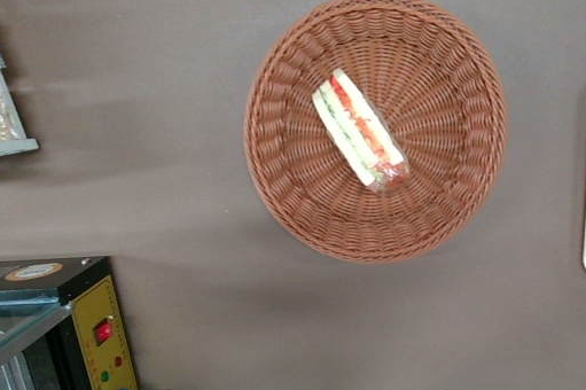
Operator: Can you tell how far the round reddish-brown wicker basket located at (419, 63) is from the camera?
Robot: About 20.2 in from the camera.
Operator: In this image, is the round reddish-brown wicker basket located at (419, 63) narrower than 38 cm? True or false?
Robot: True
